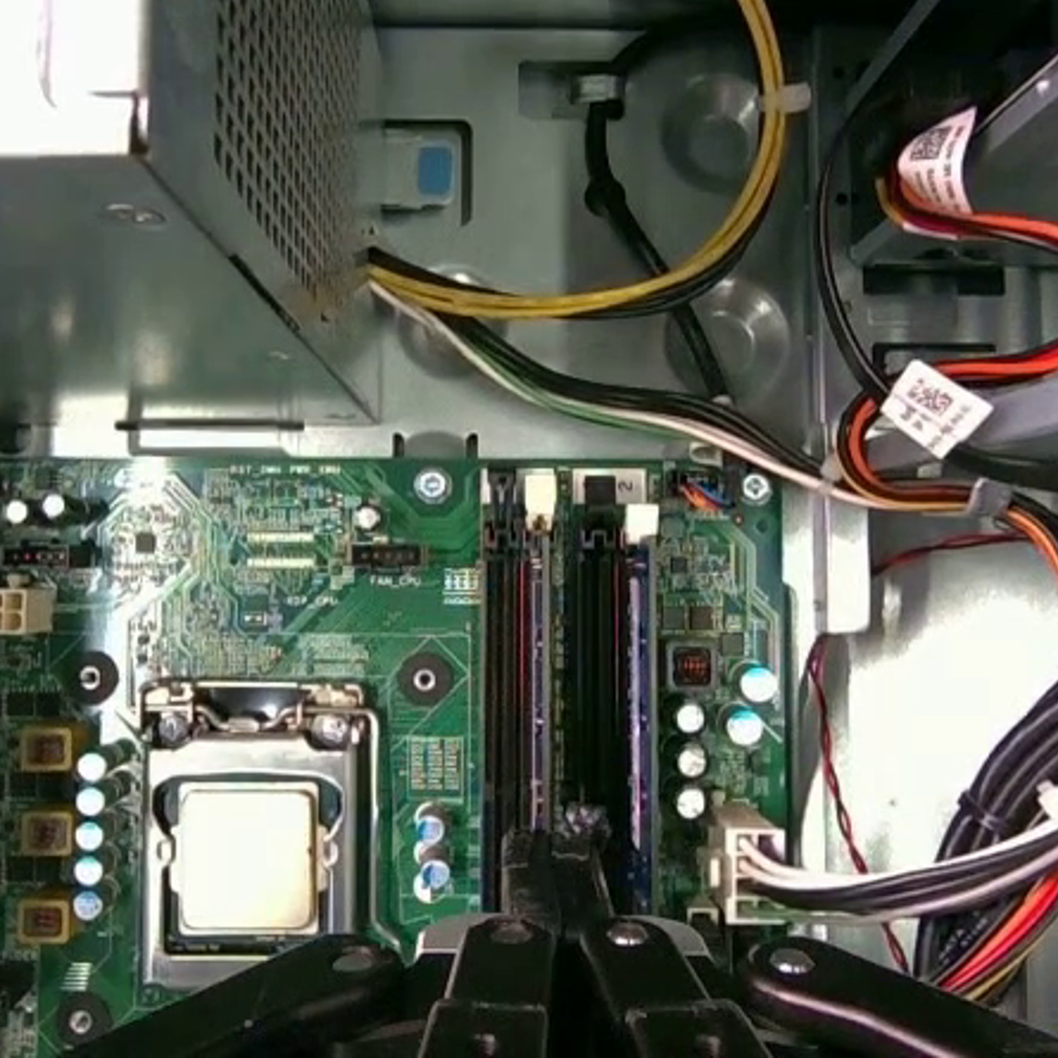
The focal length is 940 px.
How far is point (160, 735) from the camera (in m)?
0.208
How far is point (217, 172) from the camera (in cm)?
9.5
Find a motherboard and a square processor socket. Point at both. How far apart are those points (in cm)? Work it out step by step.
Motherboard: at (96, 735), depth: about 21.0 cm
Square processor socket: at (243, 878), depth: about 20.3 cm
Gap across the image: about 4.6 cm
Depth gap = 21.0 - 20.3 = 0.7 cm
Straight-line distance = sqrt(gap across the image^2 + depth gap^2) = sqrt(4.6^2 + 0.7^2) = 4.7 cm
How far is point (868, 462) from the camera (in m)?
0.193
